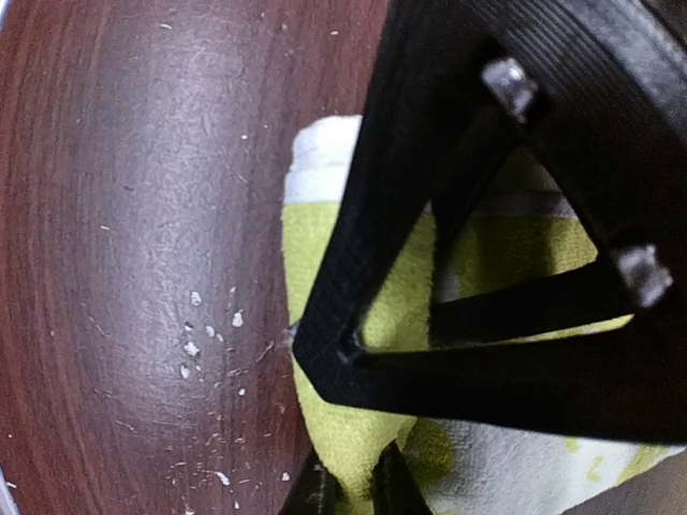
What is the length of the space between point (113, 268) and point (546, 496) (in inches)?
6.33

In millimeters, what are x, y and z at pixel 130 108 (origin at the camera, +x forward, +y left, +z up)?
(89, 65, 44)

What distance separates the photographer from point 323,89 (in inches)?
3.75

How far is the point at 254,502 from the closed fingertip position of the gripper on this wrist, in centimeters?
4.7

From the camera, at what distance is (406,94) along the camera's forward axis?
3.8cm

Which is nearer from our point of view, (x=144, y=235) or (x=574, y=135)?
(x=574, y=135)

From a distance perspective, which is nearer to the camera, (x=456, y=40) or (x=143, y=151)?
(x=456, y=40)

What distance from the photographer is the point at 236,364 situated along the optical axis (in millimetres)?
98

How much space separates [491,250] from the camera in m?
0.098

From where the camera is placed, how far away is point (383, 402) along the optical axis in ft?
0.197

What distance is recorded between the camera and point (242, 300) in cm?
9.7

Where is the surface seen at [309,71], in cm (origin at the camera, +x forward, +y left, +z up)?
(9.4, 1.1, 5.2)

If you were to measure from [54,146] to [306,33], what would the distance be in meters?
0.088

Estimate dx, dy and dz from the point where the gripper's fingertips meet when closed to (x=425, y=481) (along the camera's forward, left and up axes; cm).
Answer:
(0.0, -2.1, -1.3)

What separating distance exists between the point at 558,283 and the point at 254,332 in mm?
79

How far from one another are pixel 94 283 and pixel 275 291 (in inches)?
2.25

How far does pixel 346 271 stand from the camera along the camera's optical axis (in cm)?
5.7

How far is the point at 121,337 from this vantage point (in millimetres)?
94

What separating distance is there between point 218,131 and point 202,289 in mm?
44

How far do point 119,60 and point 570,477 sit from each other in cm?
20.7

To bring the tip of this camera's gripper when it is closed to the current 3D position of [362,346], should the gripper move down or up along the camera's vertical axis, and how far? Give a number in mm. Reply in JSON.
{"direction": "up", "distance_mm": 38}

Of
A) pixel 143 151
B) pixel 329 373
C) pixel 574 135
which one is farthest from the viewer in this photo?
pixel 143 151

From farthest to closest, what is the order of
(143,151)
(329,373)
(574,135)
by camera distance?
(143,151) → (329,373) → (574,135)

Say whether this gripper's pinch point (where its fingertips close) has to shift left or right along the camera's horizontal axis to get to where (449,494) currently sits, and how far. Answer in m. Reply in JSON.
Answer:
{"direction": "right", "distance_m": 0.029}

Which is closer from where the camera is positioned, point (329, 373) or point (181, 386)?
point (329, 373)

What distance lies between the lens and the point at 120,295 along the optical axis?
3.66 inches

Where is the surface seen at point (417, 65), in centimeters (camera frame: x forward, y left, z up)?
(3.5, -0.7, 2.0)
